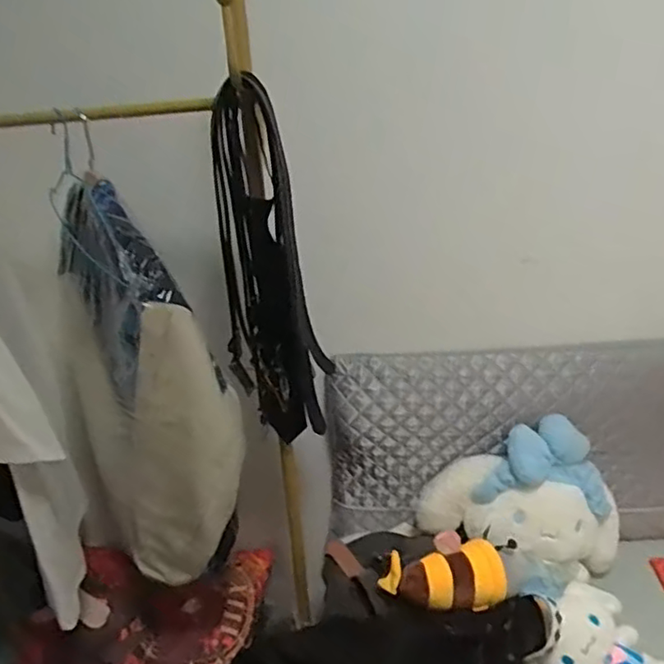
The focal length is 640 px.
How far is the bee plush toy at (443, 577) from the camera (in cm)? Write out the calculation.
Opposite edges: (377, 582), (508, 582)
Actual span ≈ 23.6 cm
Span in pixels = 508 - 377 = 131 px
Distance = focal length * actual span / span in pixels = 640 * 23.6 / 131 = 115.3 cm
